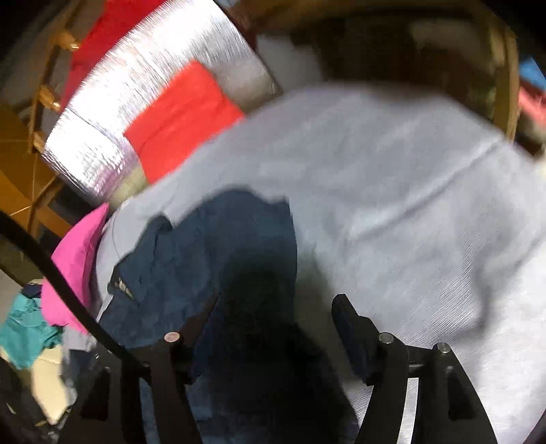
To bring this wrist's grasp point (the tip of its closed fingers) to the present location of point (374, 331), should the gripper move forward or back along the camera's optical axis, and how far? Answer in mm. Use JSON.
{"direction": "back", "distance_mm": 51}

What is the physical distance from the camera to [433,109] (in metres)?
0.197

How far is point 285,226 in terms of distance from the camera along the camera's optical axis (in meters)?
0.161

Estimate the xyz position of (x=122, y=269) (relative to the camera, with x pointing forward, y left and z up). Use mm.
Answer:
(268, 246, -47)

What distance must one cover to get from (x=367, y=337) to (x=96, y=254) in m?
0.692

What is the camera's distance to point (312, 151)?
0.259 meters

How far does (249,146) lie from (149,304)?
314 millimetres

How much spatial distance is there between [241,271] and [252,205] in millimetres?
68

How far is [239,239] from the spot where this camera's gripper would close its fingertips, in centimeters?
6.0

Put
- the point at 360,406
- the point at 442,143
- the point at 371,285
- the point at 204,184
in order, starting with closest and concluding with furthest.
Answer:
1. the point at 360,406
2. the point at 371,285
3. the point at 442,143
4. the point at 204,184

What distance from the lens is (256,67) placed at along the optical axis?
1.912 ft

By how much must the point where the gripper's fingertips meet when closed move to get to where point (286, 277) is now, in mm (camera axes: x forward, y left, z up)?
(14, -6, 11)

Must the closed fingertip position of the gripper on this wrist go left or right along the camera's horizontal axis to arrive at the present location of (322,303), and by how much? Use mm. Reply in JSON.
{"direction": "right", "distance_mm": 34}

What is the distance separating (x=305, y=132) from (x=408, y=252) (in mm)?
246

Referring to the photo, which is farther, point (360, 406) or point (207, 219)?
point (207, 219)

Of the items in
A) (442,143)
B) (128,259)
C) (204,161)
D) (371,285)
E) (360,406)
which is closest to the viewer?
(360,406)

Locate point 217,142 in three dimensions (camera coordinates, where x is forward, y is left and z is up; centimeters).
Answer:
(47.3, 14.9, 24.5)

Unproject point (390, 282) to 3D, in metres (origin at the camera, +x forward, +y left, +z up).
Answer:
(0.137, -0.085, -0.031)

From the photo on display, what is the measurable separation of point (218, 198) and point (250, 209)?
62 millimetres

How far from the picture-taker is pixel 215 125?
539 millimetres

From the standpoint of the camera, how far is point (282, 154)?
11.40 inches

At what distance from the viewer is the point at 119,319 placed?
0.266 metres

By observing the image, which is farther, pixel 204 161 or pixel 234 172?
pixel 204 161

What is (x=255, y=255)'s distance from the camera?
15.0cm

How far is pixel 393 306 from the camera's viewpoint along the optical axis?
0.417 ft

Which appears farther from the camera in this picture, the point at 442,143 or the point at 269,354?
the point at 442,143

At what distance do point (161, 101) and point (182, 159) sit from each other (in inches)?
10.62
